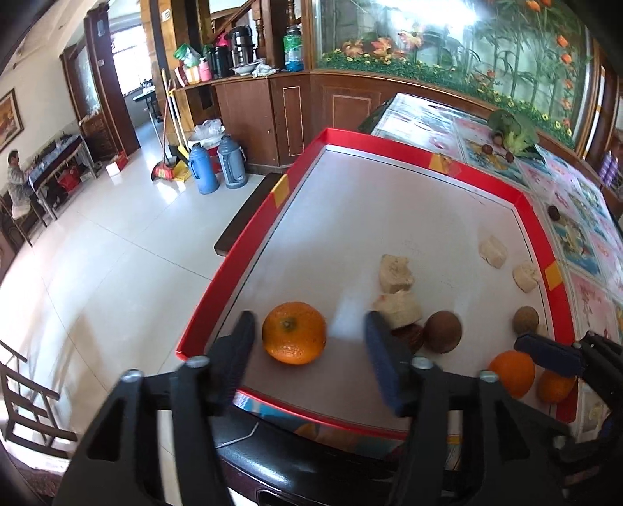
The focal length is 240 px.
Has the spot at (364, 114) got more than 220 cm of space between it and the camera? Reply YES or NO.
NO
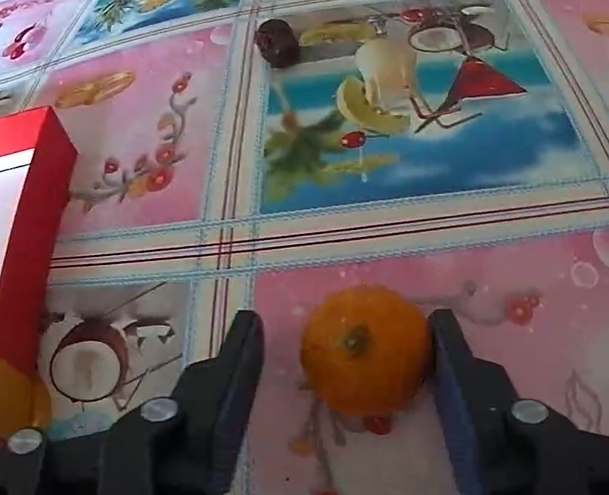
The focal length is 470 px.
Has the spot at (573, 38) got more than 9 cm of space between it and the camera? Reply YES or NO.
YES
